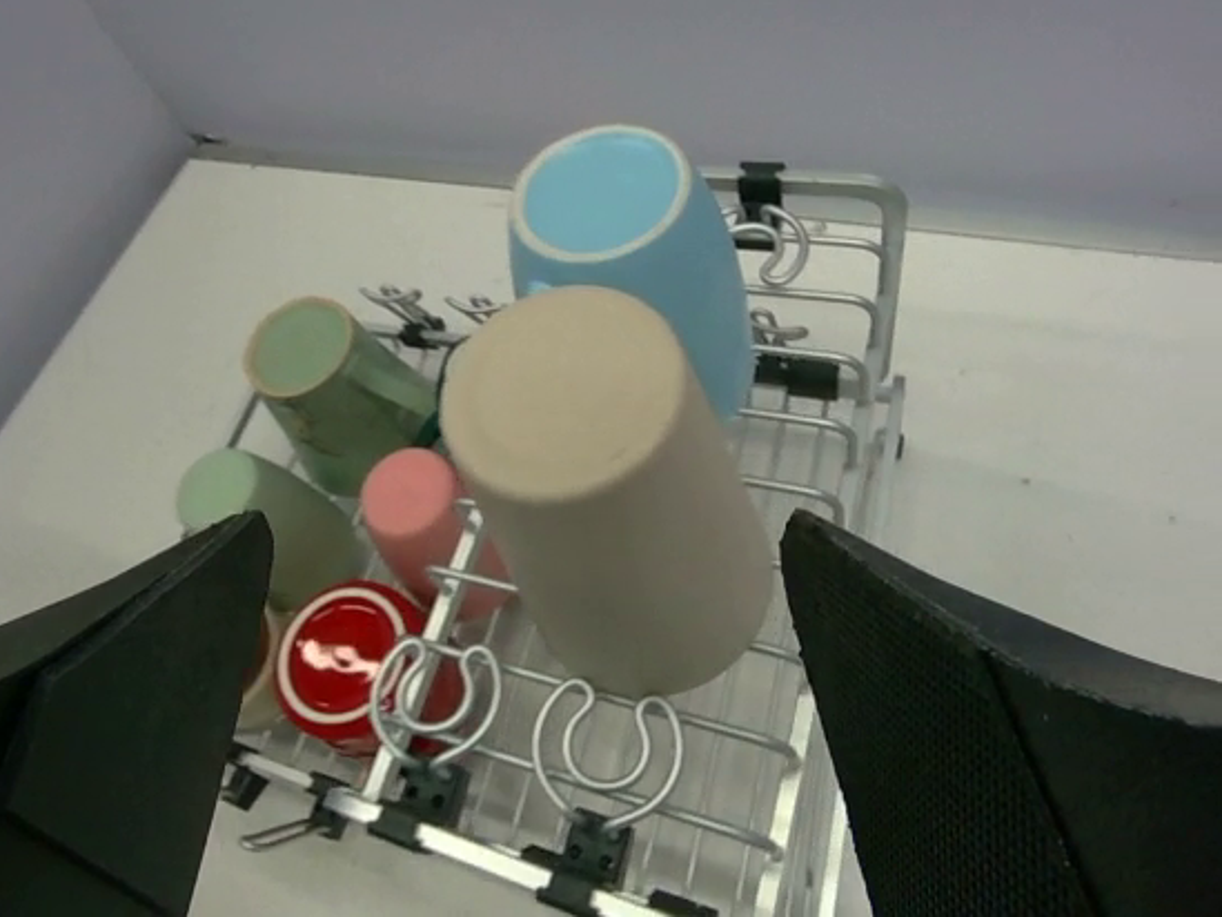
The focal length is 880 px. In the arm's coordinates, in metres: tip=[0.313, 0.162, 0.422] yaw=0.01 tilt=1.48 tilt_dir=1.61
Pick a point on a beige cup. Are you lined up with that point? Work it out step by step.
Beige cup: pixel (611, 484)
Spot straight below the gripper: (668, 729)
Error right in the picture: about 0.009 m (as if seen from straight overhead; perspective puts the point's pixel left of the landing spot)
Error up in the picture: about 0.022 m
Picture right, in the arm's axes = (cos(yaw), sin(yaw)) = (cos(0.01), sin(0.01)) = (1.000, 0.010)
Picture up, in the arm's axes = (-sin(yaw), cos(yaw)) = (-0.010, 1.000)
Move = error right * picture right + error up * picture up = 0.009 * (1.000, 0.010) + 0.022 * (-0.010, 1.000) = (0.009, 0.022) m
Target = tip + move = (0.313, 0.162) + (0.009, 0.022) = (0.322, 0.184) m
Distance to move = sqrt(0.009^2 + 0.022^2) = 0.024 m
Lined up (within 0.02 m)? 0.024 >= 0.02, so no
